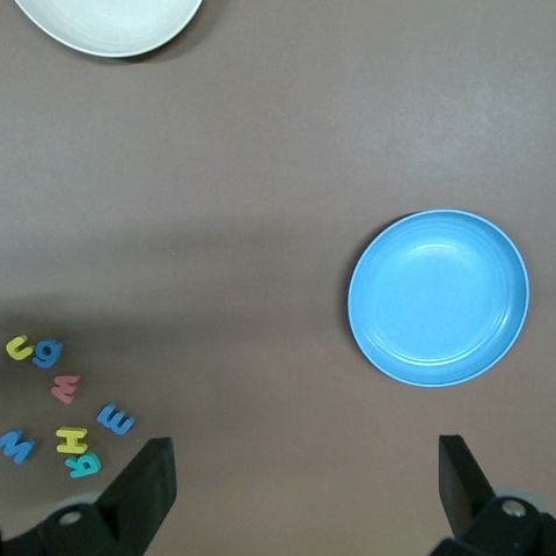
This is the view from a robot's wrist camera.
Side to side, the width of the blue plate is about 20 centimeters.
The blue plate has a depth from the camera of 50 centimeters.
